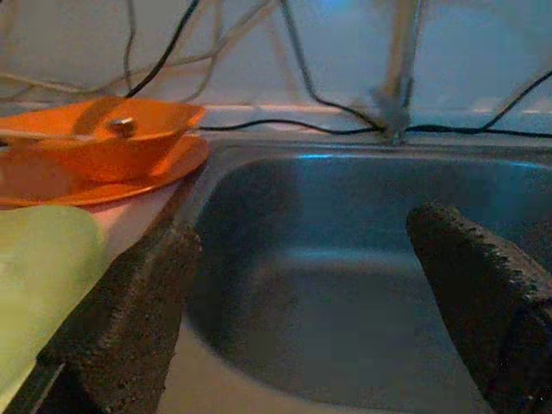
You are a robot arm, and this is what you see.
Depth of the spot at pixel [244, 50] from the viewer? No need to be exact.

About 18 inches

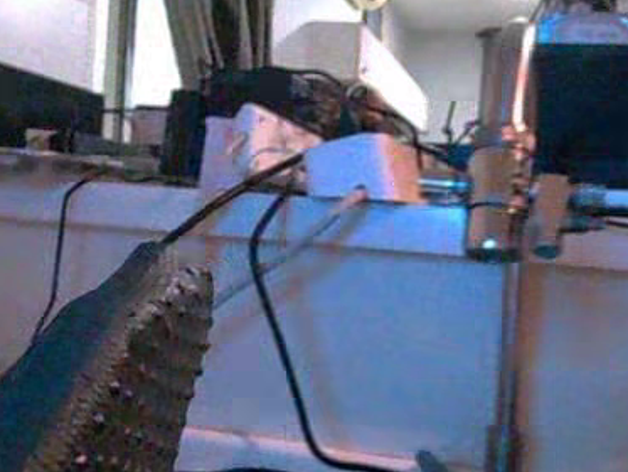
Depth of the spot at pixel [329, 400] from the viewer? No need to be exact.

About 19 inches

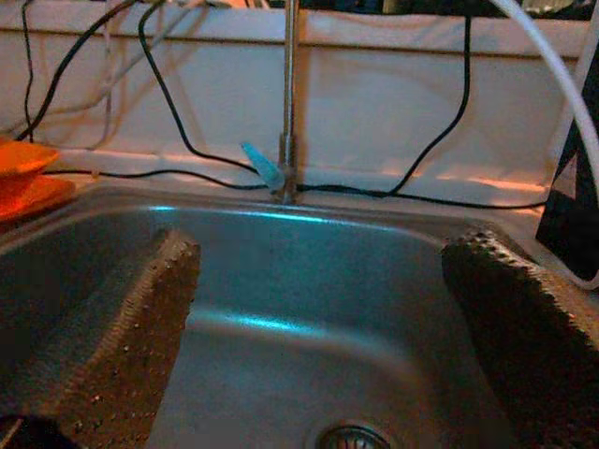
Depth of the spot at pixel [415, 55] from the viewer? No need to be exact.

About 17 inches

